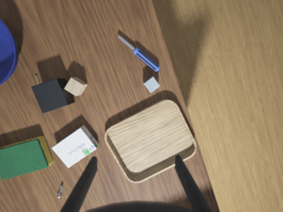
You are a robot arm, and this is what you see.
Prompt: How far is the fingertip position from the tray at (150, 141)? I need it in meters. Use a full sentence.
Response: Right now, the tray at (150, 141) is 0.26m from the gripper tips.

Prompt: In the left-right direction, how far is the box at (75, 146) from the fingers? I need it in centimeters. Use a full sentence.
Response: The lateral shift required before the jaws line up with the box at (75, 146) is 14cm left.

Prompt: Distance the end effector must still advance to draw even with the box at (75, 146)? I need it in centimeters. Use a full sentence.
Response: Only counting the approach direction, the box at (75, 146) is forward of the fingertip plane by 23cm.

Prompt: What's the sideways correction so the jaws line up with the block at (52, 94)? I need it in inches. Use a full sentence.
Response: Measured left/right from the fingertips, the block at (52, 94) sits 7in left.

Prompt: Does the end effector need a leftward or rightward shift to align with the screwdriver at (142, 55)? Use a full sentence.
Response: To center on the screwdriver at (142, 55), the arm must translate right.

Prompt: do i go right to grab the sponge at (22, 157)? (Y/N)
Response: N

